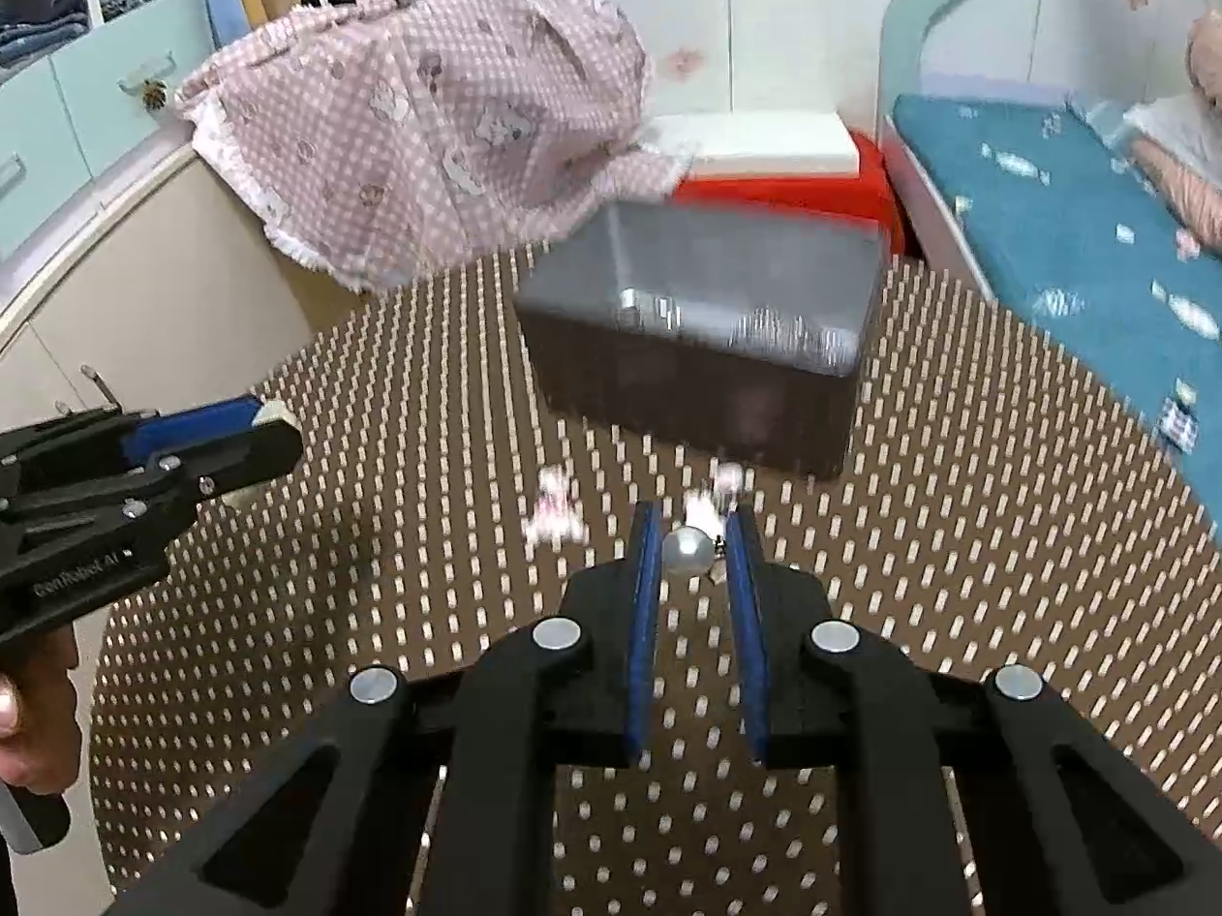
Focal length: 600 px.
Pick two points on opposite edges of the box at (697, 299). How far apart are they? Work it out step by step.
True size ≈ 11.2 cm
Edge pixels: (667, 440), (717, 207)
Apparent size = √((717 - 667)² + (440 - 207)²) = 238 px
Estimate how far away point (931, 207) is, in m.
1.06
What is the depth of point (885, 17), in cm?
120.8
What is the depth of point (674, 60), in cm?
134.4
